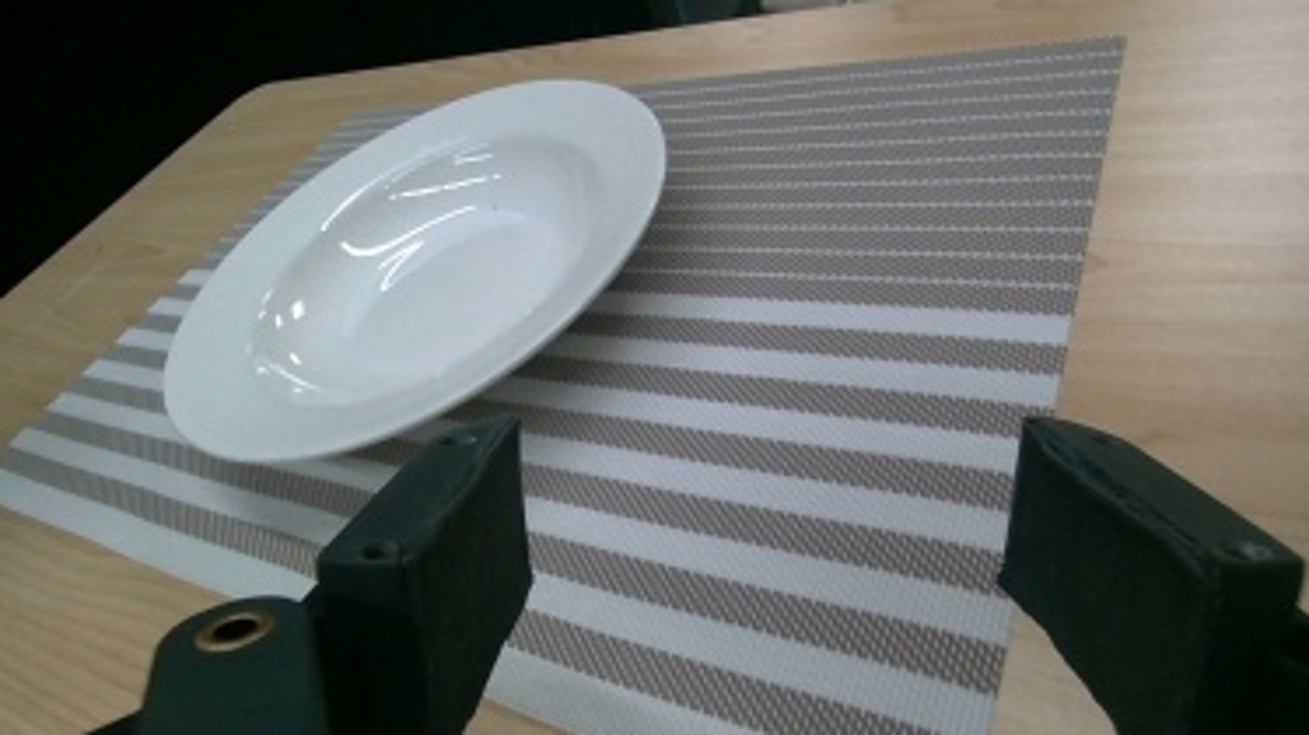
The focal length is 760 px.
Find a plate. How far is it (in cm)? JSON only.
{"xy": [421, 267], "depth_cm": 33.3}
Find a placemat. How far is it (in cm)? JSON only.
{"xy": [771, 411], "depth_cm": 23.2}
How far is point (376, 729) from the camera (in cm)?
7.3
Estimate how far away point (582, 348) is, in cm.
27.7
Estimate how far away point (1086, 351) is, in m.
0.21
